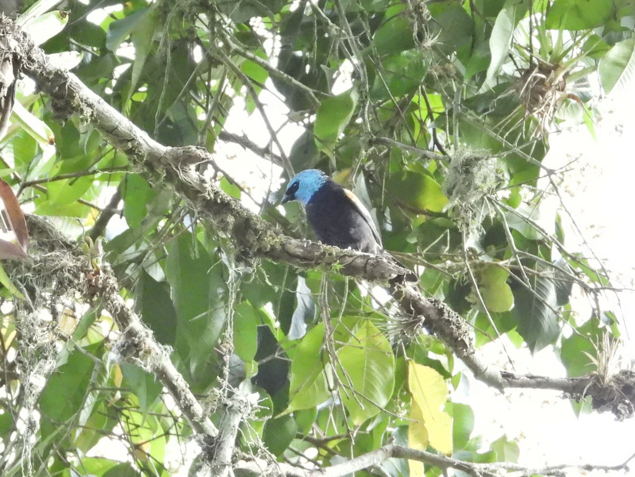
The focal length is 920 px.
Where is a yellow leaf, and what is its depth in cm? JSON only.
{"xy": [431, 406], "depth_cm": 76.1}
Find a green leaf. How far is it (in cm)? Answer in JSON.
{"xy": [196, 299], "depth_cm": 71.3}
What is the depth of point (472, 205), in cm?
72.6
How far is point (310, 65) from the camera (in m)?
0.856
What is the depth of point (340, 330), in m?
0.759
